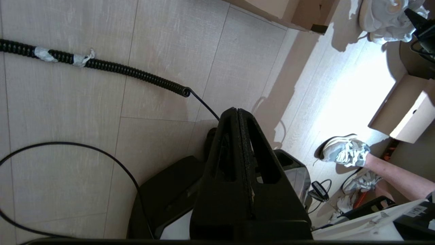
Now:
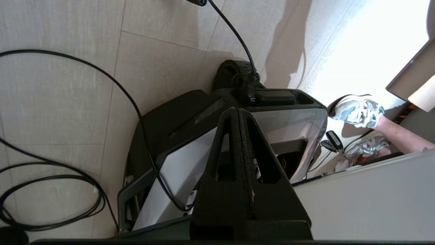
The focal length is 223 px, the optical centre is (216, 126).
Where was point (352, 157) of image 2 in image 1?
[352, 192]
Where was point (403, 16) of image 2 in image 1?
[366, 68]
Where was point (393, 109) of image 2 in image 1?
[381, 142]
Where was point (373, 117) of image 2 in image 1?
[360, 156]
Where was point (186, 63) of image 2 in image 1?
[178, 133]
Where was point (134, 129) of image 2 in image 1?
[134, 195]
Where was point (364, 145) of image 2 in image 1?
[360, 180]
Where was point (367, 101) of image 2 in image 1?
[352, 141]
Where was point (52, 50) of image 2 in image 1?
[62, 140]
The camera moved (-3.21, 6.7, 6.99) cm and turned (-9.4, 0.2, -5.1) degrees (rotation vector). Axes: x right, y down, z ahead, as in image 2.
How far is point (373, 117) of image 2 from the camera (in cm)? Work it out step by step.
Same point in image 1: (360, 156)
Lens distortion: small
With the camera's turn undone = (360, 156) rotated by (9.4, -0.2, 5.1) degrees = (355, 132)
Parallax in x = 355 - 373 = -18 px
Pixels from centre = 355 - 216 = 139 px
Depth = (focal length · move right - pixels from centre · move ahead) / parallax = (223 · (-3.21) - 139 · 6.99) / (-18) = (-715.83 - 971.61) / (-18) = -1687.44 / (-18) = 93.7 cm
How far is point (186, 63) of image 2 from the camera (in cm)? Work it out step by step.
Same point in image 1: (178, 133)
Lens distortion: small
With the camera's turn undone = (178, 133) rotated by (9.4, -0.2, 5.1) degrees = (178, 93)
Parallax in y = 93 - 63 = 30 px
Pixels from centre = 93 - 126 = -33 px
Depth = (focal length · move down - pixels from centre · move ahead) / parallax = (223 · 6.7 - (-33) · 6.99) / 30 = (1494.1 - (-230.67)) / 30 = 1724.77 / 30 = 57.5 cm
